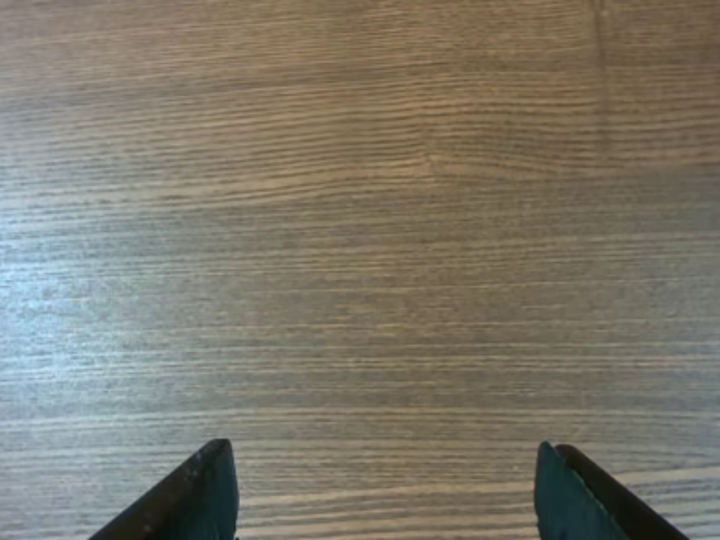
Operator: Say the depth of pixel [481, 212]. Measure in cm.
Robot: ~24.2 cm.
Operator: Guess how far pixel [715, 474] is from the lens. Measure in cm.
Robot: ~22.2 cm.
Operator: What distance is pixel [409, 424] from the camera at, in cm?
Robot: ~23.6 cm.
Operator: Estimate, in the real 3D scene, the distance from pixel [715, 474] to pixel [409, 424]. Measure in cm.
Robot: ~11.9 cm.
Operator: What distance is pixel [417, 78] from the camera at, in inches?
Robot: ~9.9 in.
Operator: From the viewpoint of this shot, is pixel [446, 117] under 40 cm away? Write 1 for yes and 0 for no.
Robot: 1
